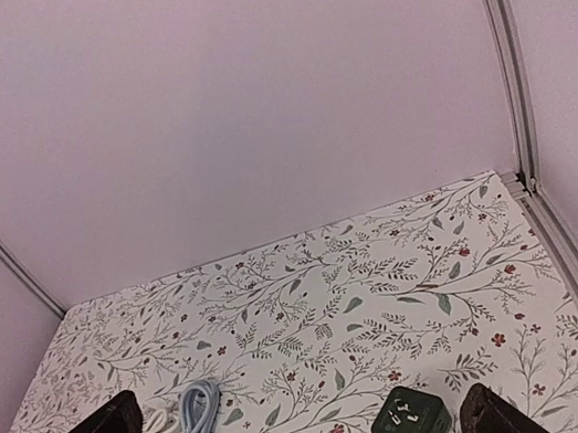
So how far away from us is the spot at (385,40) in this picture?
A. 25.8 cm B. 14.0 cm C. 47.5 cm D. 7.6 cm
C

Quick one: depth of the spot at (295,188)?
A. 106.6 cm B. 38.7 cm C. 23.3 cm D. 64.2 cm
D

Distance from camera: which is greater, the spot at (390,169) or the spot at (577,198)?
A. the spot at (577,198) B. the spot at (390,169)
B

